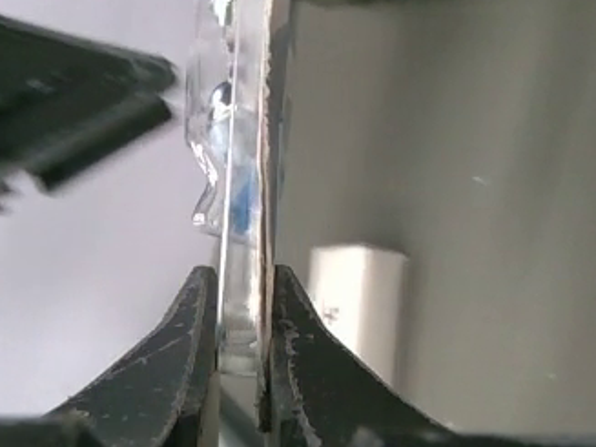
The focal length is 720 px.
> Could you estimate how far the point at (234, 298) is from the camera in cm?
11.8
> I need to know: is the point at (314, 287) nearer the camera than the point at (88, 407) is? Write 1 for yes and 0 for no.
0
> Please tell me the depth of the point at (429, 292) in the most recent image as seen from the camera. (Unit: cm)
43.5
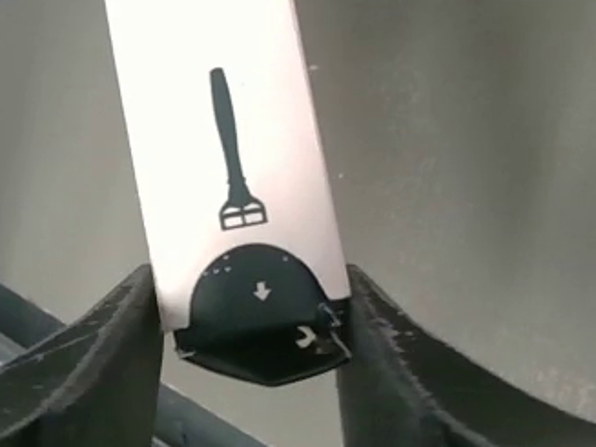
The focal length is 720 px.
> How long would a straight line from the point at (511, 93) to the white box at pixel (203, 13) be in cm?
12.9
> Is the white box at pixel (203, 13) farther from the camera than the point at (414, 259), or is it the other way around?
point at (414, 259)
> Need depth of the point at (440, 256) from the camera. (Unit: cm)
23.8
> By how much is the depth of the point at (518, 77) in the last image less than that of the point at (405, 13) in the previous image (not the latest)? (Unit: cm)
28.8
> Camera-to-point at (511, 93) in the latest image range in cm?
22.2
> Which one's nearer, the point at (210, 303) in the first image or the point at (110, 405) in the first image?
point at (110, 405) in the first image
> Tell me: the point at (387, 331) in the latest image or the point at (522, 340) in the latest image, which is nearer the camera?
point at (387, 331) in the latest image
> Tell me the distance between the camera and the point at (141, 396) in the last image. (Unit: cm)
10.7
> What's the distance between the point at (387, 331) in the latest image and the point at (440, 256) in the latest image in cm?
13.6
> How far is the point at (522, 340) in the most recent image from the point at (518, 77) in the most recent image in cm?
8.1
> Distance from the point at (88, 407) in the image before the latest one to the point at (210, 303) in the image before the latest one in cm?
4.0
